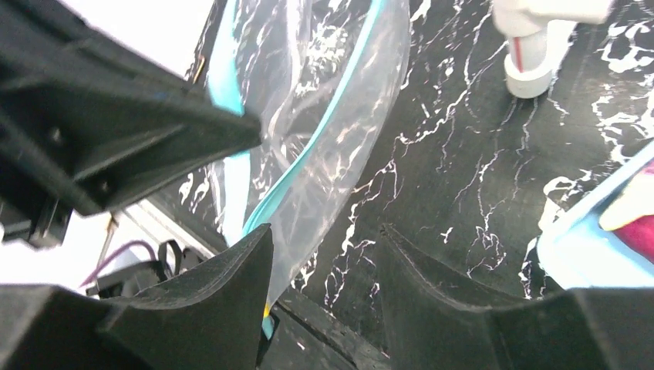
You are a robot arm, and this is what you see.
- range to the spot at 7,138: 11.2 cm
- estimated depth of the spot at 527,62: 23.7 cm
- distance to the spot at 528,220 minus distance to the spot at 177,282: 19.8 cm
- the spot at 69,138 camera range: 13.2 cm
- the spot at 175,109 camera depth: 13.7 cm
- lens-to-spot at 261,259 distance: 12.1 cm
